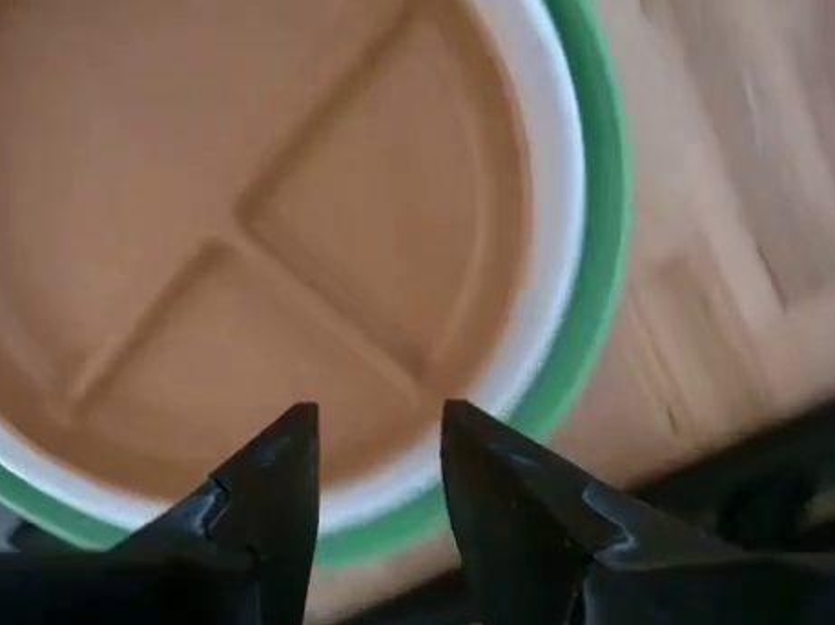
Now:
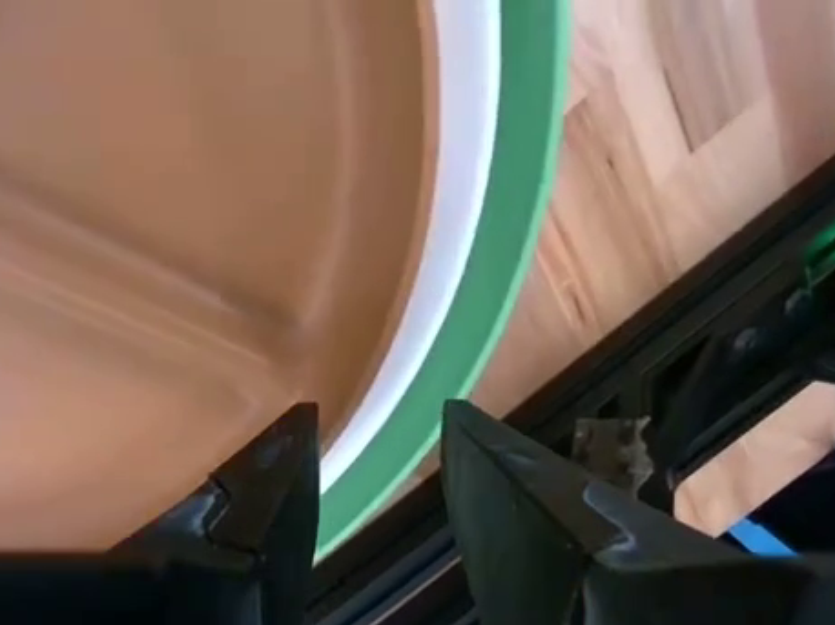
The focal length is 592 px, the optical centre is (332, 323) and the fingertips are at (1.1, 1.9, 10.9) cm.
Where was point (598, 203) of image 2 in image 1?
[693, 338]
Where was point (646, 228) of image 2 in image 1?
[741, 366]
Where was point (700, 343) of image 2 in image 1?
[787, 468]
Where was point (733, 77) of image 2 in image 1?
[824, 252]
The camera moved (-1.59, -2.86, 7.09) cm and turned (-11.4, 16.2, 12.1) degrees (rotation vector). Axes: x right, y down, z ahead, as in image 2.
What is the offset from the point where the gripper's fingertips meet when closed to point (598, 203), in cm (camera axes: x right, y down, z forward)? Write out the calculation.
Same point in image 1: (693, 338)
Lens distortion: small
Corrected for the turn = (693, 338) rotated by (11.4, -16.2, -12.1) degrees = (483, 171)
Parallax in x = 483 - 598 = -115 px
Pixels from centre = 483 - 332 = 151 px
Depth = (focal length × move right - pixels from centre × move ahead) / parallax = (592 × (-1.59) - 151 × 7.09) / (-115) = (-941.28 - 1070.59) / (-115) = -2011.87 / (-115) = 17.5 cm
Right of the camera = (x - centre x) × depth / focal length = (598 - 332) × 17.5 / 592 = 7.9 cm
Down from the camera = (y - centre y) × depth / focal length = (203 - 323) × 17.5 / 592 = -3.5 cm
From the fingertips = (right, down, depth) - fingertips = (7.9, -3.5, 17.5) - (1.1, 1.9, 10.9) = (6.8, -5.4, 6.6) cm
Would the fingertips close on that exact spot? no
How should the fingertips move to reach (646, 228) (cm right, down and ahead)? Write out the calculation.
Same point in image 1: (741, 366)
Lens distortion: small
Corrected for the turn = (741, 366) rotated by (11.4, -16.2, -12.1) degrees = (523, 189)
Parallax in x = 523 - 646 = -123 px
Pixels from centre = 523 - 332 = 191 px
Depth = (focal length × move right - pixels from centre × move ahead) / parallax = (592 × (-1.59) - 191 × 7.09) / (-123) = (-941.28 - 1354.19) / (-123) = -2295.47 / (-123) = 18.7 cm
Right of the camera = (x - centre x) × depth / focal length = (646 - 332) × 18.7 / 592 = 9.9 cm
Down from the camera = (y - centre y) × depth / focal length = (228 - 323) × 18.7 / 592 = -3.0 cm
From the fingertips = (right, down, depth) - fingertips = (9.9, -3.0, 18.7) - (1.1, 1.9, 10.9) = (8.8, -4.9, 7.8) cm
Would the fingertips close on that exact spot? no
